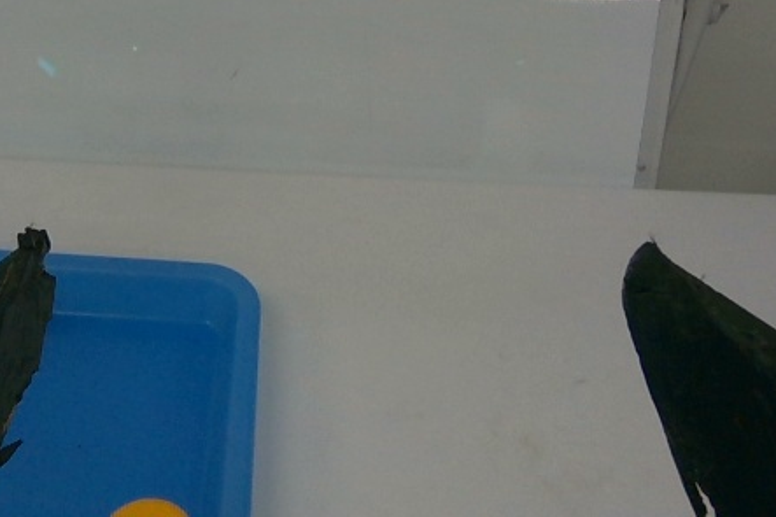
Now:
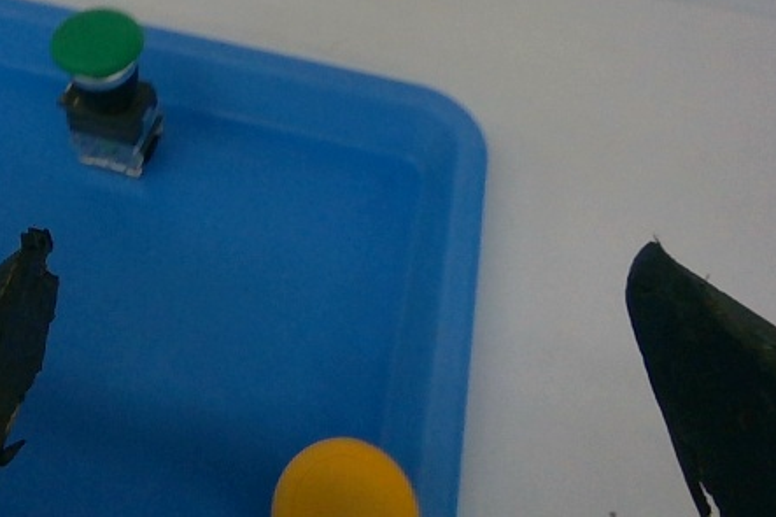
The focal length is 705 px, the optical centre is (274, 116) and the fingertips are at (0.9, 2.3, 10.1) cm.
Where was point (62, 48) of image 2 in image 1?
out of view
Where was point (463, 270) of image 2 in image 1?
[244, 391]
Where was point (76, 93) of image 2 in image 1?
out of view
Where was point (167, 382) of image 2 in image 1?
out of view
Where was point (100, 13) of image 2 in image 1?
out of view
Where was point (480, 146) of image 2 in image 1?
[255, 301]
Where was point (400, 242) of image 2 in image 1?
[203, 387]
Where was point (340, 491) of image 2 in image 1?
out of view
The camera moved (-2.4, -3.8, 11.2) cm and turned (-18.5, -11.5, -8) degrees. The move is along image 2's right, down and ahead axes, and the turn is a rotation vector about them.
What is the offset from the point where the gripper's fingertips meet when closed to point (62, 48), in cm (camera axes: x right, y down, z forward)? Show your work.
Same point in image 1: out of view, so can't triangulate
Estimated depth ≈ 27.8 cm
Right of the camera = (x - centre x) × depth / focal length = (62 - 274) × 27.8 / 705 = -8.4 cm
Down from the camera = (y - centre y) × depth / focal length = (48 - 116) × 27.8 / 705 = -2.7 cm
Offset = (right, down, depth) - fingertips = (-8.4, -2.7, 27.8) - (0.9, 2.3, 10.1) = (-9.3, -5.0, 17.7) cm
Would closing now pinch that exact spot? no
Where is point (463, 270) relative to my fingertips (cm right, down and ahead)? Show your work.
Same point in image 1: (244, 391)
Lens distortion: small
Without the rotation = (244, 391) rotated by (18.5, 11.5, 8) degrees = (364, 155)
Disparity in y = 155 - 270 = -115 px
Pixels from centre = 155 - 116 = 39 px
Depth = (focal length × move down - pixels from centre × move ahead) / disparity = (705 × (-3.8) - 39 × 11.2) / (-115) = (-2679 - 436.8) / (-115) = -3115.8 / (-115) = 27.1 cm
Right of the camera = (x - centre x) × depth / focal length = (463 - 274) × 27.1 / 705 = 7.3 cm
Down from the camera = (y - centre y) × depth / focal length = (270 - 116) × 27.1 / 705 = 5.9 cm
Offset = (right, down, depth) - fingertips = (7.3, 5.9, 27.1) - (0.9, 2.3, 10.1) = (6.4, 3.6, 17.0) cm
Would closing now pinch that exact spot? no
